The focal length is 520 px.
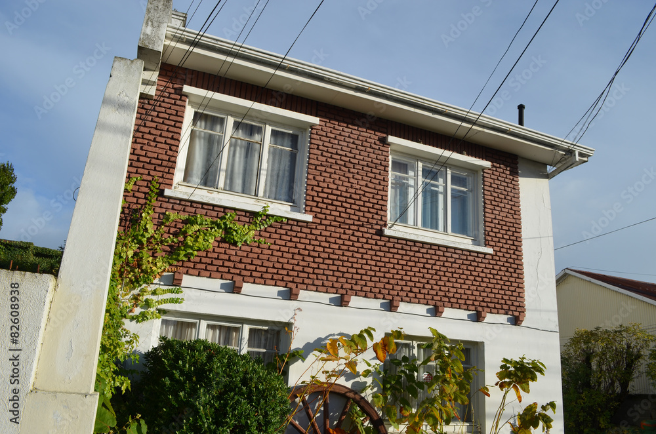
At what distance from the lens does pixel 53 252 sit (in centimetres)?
1473

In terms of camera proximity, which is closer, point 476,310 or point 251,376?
point 251,376

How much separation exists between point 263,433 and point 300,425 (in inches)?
65.9

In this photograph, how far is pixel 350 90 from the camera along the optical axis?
26.5 feet

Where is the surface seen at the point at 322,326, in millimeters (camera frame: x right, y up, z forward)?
(-79, -1555, 7359)

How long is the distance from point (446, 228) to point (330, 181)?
7.60ft

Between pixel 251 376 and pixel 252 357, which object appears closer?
pixel 251 376

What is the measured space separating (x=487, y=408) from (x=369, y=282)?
8.95ft

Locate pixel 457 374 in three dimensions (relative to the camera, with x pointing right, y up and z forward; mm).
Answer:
(1925, -2334, 7723)

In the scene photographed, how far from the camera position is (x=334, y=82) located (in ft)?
26.1

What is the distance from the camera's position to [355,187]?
8219 mm

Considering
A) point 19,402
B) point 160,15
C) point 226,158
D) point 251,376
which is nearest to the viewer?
point 19,402

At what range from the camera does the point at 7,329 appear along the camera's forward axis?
14.0 feet

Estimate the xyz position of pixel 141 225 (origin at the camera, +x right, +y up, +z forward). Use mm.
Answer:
(-2418, -115, 6734)

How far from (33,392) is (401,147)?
6.36m

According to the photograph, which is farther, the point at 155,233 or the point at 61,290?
the point at 155,233

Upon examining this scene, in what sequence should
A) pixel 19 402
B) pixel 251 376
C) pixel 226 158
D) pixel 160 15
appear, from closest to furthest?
pixel 19 402 < pixel 251 376 < pixel 160 15 < pixel 226 158

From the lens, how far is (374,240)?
809cm

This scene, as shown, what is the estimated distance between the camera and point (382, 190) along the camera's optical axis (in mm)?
8383

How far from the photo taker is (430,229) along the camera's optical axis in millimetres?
8797

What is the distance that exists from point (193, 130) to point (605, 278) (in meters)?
21.0

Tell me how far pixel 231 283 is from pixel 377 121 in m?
3.69

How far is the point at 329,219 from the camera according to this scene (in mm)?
7867
